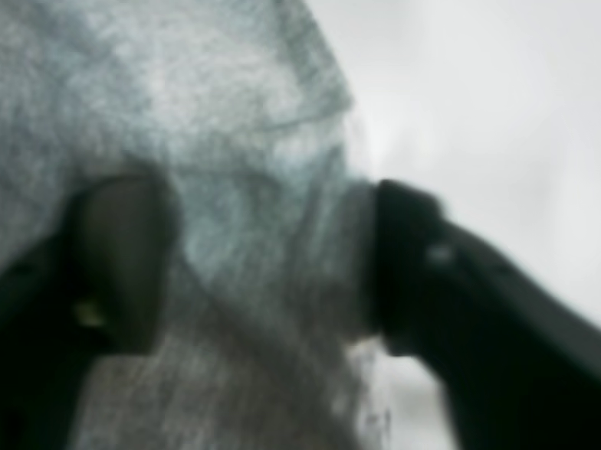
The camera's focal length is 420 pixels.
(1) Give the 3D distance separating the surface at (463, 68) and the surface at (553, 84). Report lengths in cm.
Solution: They're about 3.0 centimeters apart.
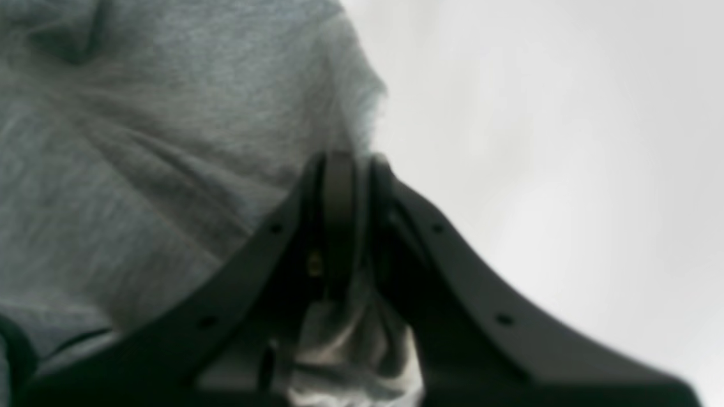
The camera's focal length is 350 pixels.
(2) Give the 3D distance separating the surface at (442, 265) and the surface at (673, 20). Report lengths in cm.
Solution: They're about 25.9 centimeters apart.
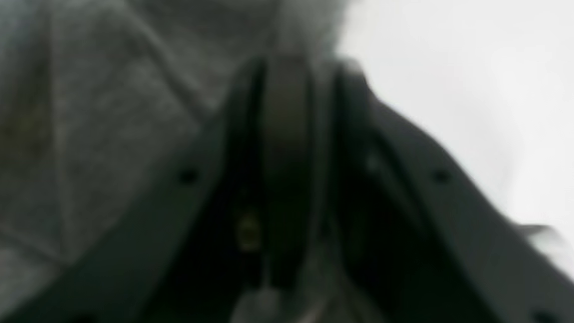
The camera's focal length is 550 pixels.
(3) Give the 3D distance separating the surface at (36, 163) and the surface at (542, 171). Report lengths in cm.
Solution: They're about 19.7 centimeters apart.
